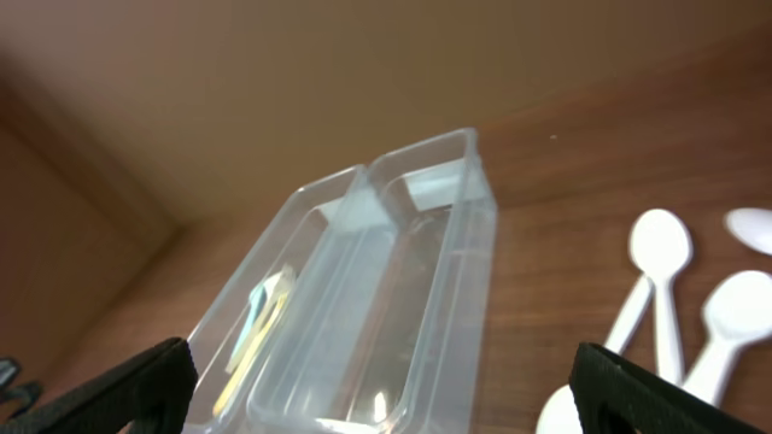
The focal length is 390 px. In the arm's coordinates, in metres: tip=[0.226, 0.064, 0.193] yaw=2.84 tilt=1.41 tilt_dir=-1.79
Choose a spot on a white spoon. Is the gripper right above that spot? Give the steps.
White spoon: at (738, 305)
Where the gripper would land: below the picture
Gap right in the picture: about 0.152 m
Gap up in the picture: about 0.116 m
Picture right, in the arm's axes = (cos(yaw), sin(yaw)) = (cos(2.84), sin(2.84)) = (-0.955, 0.297)
Picture up, in the arm's axes = (-sin(yaw), cos(yaw)) = (-0.297, -0.955)
Move = gap right * picture right + gap up * picture up = 0.152 * (-0.955, 0.297) + 0.116 * (-0.297, -0.955) = (-0.180, -0.066) m
Target = tip + move = (0.226, 0.064) + (-0.180, -0.066) = (0.046, -0.002) m
Length of the move = sqrt((-0.180)^2 + (-0.066)^2) = 0.192 m
Lined up (within 0.02 m)? 0.192 >= 0.02, so no
